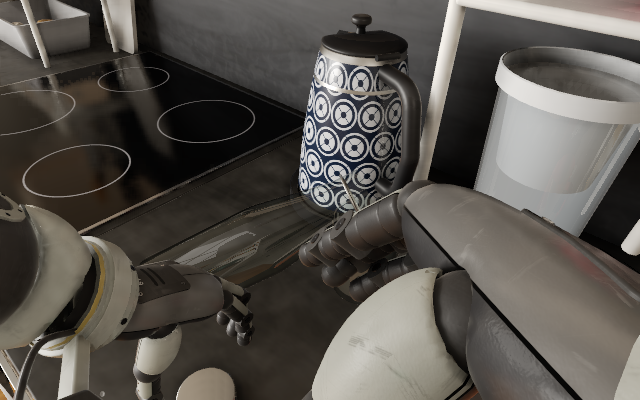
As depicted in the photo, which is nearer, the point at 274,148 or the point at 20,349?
the point at 20,349

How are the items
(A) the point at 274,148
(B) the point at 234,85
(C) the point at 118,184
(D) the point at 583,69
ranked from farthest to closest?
(B) the point at 234,85, (A) the point at 274,148, (C) the point at 118,184, (D) the point at 583,69

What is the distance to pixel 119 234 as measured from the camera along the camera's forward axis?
1.777 ft

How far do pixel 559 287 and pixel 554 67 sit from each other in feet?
1.598

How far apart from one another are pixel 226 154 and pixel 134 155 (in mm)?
148

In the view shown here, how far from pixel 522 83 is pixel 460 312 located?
14.61 inches

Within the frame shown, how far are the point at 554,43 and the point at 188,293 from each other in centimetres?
50.0

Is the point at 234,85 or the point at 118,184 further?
the point at 234,85

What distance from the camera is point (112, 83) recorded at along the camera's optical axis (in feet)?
3.024

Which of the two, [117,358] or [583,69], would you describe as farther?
[583,69]

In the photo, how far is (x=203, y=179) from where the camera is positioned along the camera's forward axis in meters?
0.648

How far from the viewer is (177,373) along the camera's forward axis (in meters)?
0.392

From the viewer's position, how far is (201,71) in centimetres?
101.2

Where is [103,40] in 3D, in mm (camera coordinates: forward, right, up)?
(1175, -605, 446)

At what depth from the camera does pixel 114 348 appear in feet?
1.348

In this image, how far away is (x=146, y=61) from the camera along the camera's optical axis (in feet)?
3.409

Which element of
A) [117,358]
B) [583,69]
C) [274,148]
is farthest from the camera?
[274,148]

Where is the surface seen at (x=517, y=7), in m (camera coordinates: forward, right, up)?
(0.339, 0.159, 0.155)

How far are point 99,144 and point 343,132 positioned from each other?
0.456 meters

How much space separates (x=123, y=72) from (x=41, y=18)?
47.0cm

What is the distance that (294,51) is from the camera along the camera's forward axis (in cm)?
79.4

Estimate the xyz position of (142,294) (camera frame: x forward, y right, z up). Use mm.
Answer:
(253, -107, -57)

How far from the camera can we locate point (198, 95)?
2.909ft
